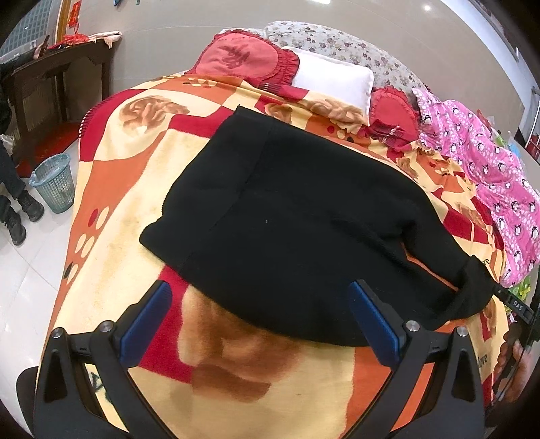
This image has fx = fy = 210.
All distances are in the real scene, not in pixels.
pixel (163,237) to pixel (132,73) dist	160.1 cm
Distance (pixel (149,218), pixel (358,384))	24.7 cm
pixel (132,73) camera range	100.2 cm
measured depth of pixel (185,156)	23.1 cm
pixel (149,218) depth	18.7 cm
